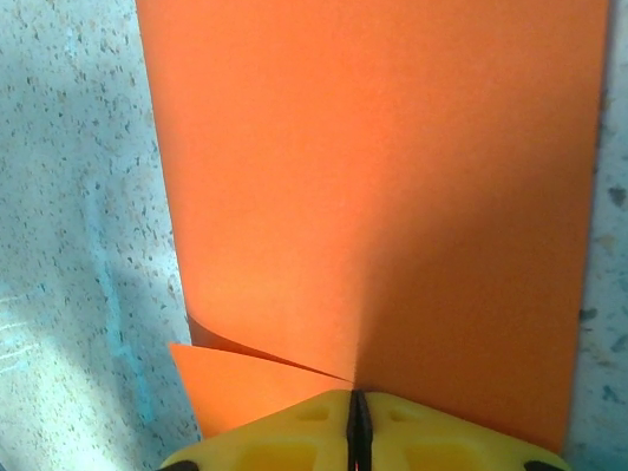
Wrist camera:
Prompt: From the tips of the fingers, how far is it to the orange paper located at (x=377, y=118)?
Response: 58 millimeters

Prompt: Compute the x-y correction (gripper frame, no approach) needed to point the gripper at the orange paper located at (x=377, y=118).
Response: right by 2 millimeters, then up by 57 millimeters

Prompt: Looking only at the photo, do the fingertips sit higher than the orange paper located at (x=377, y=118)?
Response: no

